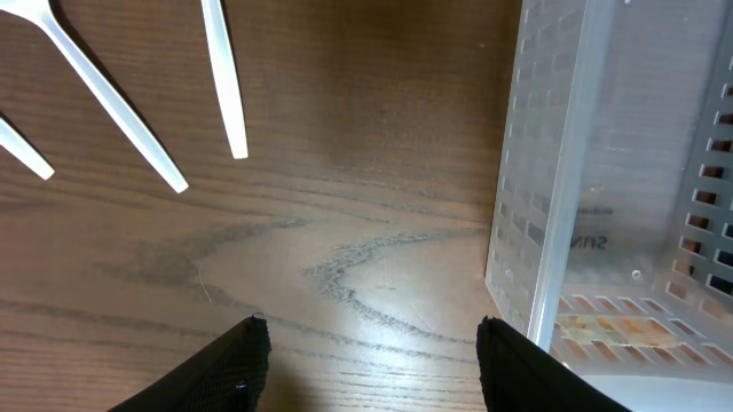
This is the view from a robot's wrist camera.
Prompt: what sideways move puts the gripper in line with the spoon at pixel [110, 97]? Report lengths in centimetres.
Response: Compared with the fingertips, the spoon at pixel [110, 97] sits off to the side by 13.4 centimetres left.

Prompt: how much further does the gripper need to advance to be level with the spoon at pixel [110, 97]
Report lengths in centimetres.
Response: Moving straight along its axis, the tool tip reaches the level of the spoon at pixel [110, 97] after 12.6 centimetres.

